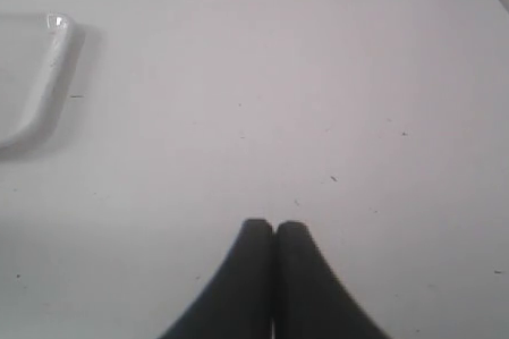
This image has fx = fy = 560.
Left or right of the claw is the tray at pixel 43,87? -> left
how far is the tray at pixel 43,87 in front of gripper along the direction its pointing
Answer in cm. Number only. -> 30.8
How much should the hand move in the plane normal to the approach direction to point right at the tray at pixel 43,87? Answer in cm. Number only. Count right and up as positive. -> [-17.1, -5.8]
